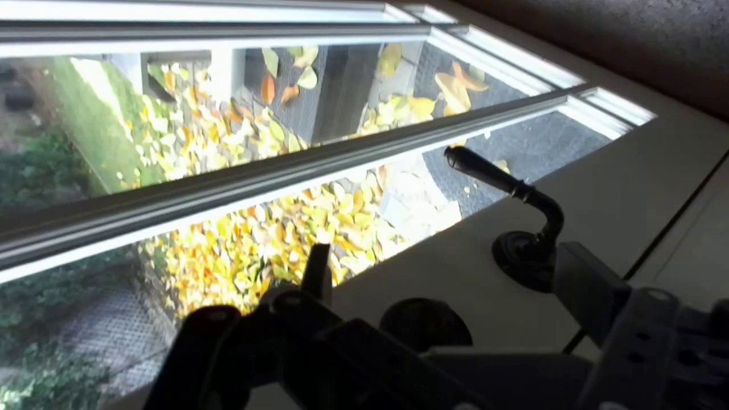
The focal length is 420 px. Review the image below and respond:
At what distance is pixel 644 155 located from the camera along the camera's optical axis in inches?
27.15

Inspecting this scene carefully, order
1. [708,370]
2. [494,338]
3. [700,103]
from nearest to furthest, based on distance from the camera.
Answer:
[708,370]
[494,338]
[700,103]

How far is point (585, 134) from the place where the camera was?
89.9 cm

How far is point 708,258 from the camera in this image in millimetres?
466

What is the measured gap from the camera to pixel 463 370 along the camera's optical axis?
0.300ft

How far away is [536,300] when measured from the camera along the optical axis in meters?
0.335

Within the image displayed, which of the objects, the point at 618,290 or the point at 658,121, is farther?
the point at 658,121

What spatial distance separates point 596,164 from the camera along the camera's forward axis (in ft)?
1.995

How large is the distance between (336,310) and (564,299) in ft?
0.525

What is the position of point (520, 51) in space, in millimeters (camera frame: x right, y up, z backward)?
(424, 436, -1163)

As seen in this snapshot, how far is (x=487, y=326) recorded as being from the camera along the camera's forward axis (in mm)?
301

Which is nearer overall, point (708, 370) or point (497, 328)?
point (708, 370)

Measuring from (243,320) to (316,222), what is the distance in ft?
10.550

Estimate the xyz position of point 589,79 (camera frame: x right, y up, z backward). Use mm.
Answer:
(565, 328, -1064)

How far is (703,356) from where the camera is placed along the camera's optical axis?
113 millimetres

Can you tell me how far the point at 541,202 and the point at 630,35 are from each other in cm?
112.1

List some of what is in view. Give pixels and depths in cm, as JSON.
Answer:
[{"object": "knob", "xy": [425, 322], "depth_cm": 27.6}, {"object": "lever handle", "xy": [526, 251], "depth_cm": 36.1}]

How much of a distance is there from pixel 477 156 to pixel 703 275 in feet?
0.942
